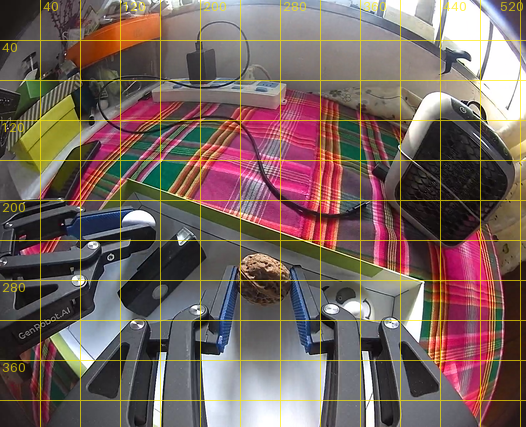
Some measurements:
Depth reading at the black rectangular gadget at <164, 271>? About 11.1 cm.
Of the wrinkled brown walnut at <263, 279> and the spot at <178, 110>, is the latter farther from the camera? Yes.
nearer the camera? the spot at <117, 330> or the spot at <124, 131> The spot at <117, 330>, it seems.
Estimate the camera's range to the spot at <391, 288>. 11.7 cm or so.
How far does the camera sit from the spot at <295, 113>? Around 27.9 cm.
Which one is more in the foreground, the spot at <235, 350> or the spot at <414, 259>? It's the spot at <235, 350>.
